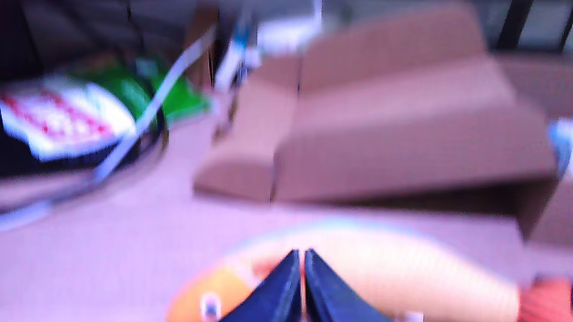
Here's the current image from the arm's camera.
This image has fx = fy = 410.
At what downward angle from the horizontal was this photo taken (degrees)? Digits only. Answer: 36
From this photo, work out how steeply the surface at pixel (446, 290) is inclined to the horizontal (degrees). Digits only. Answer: 43
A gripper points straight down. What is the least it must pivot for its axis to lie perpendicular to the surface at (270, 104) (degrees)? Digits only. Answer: 16
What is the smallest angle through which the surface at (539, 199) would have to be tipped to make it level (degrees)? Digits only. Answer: 87
